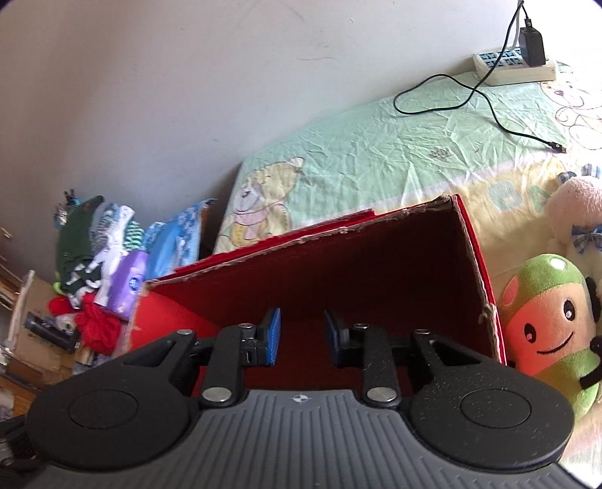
Find the difference in distance from the camera, the point at [394, 138] versus the point at [204, 328]. Give it in cm. Number only.

8.2

how far away is the point at [111, 106] from the point at [367, 261]
Give it in cm. Number only.

67.6

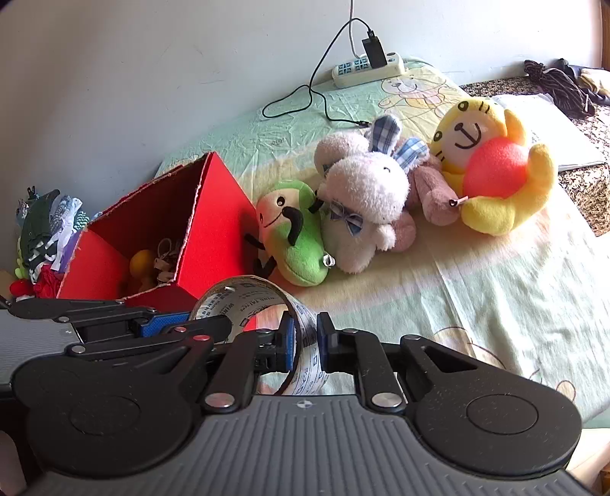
Find the difference in distance from the camera, the point at [167, 110] versus the point at [240, 369]. Give it in cm. Number only.

59.1

how far away is the point at [195, 239] from the point at [246, 455]
Give it in cm. Number only.

23.7

